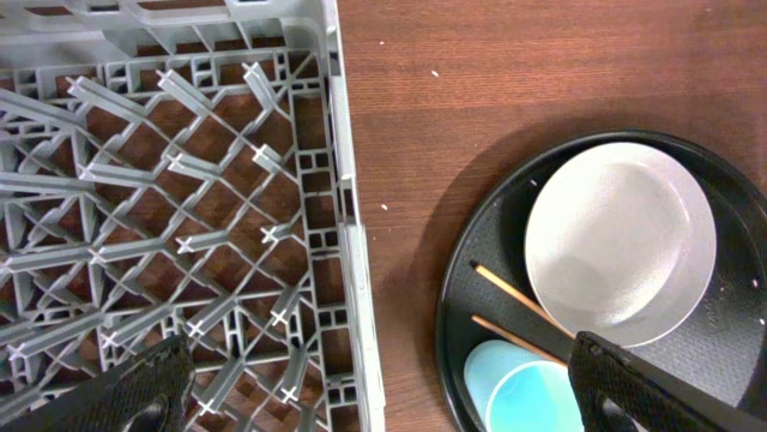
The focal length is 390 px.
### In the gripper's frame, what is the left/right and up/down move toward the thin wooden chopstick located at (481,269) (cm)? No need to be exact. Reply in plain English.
Aligning the claw with the thin wooden chopstick located at (481,269) in the end effector's frame takes 9 centimetres right and 13 centimetres down.

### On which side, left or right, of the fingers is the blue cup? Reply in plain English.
The blue cup is positioned to the gripper's right.

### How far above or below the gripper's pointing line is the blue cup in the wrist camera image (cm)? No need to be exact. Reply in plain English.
Relative to where the jaws point in the wrist view, the blue cup is 21 centimetres down.

